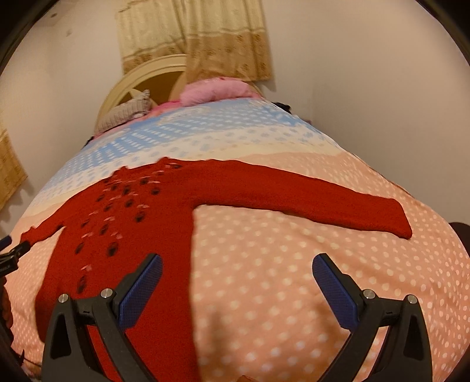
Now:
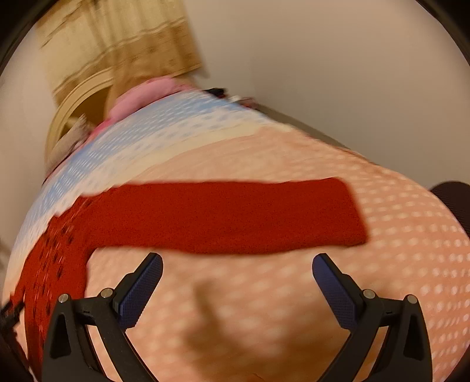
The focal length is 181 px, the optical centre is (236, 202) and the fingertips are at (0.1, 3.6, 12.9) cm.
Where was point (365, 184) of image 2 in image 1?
[408, 209]
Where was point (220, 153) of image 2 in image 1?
[314, 162]
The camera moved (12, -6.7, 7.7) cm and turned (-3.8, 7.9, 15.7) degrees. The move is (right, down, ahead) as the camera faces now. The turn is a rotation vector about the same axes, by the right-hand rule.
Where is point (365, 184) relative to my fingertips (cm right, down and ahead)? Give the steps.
Same point in image 1: (408, 209)
Lens distortion: too large to triangulate
Estimated depth ≈ 19.9 cm
Right of the camera ≈ 17.5 cm
Down from the camera ≈ -2.5 cm
Offset = (right, down, depth) − fingertips = (17.5, -2.5, 19.9) − (0.1, 3.6, 12.9) = (17.4, -6.1, 7.0) cm
Between the fingers? no
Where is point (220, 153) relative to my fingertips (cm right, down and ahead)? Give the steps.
Same point in image 1: (314, 162)
Lens distortion: too large to triangulate
Estimated depth ≈ 31.0 cm
Right of the camera ≈ -2.8 cm
Down from the camera ≈ -8.8 cm
Offset = (right, down, depth) − fingertips = (-2.8, -8.8, 31.0) − (0.1, 3.6, 12.9) = (-2.9, -12.4, 18.1) cm
Between the fingers? no
